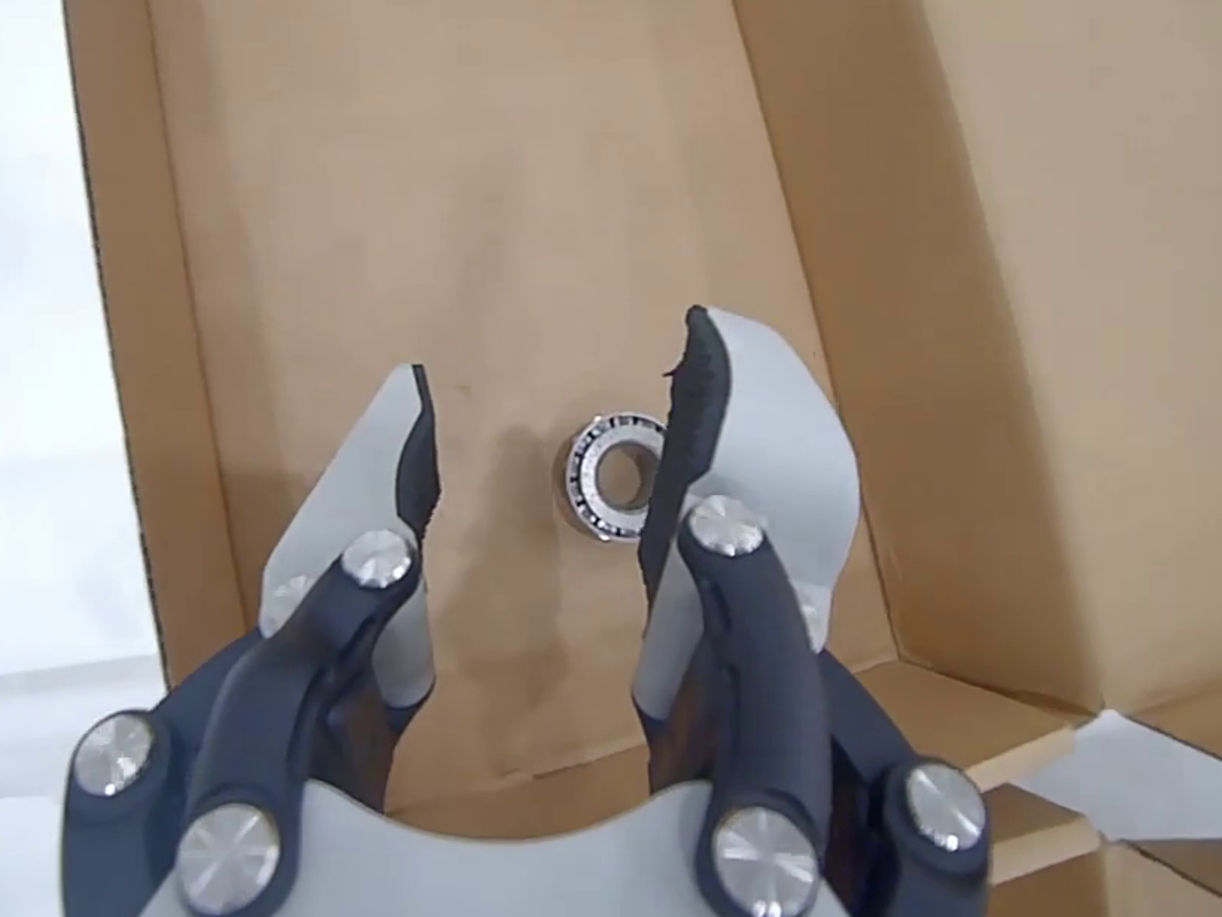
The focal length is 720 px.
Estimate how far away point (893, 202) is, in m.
0.205
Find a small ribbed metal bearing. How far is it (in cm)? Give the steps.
Location: (608, 473)
Edge pixels: (594, 533), (622, 411)
Apparent size = √((622 - 594)² + (533 - 411)²) = 125 px
Real size ≈ 3.7 cm
Distance from the camera = focal length × real size / apparent size = 720 × 3.7 / 125 = 21.3 cm
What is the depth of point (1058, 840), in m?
0.165
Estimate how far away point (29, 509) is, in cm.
20.0
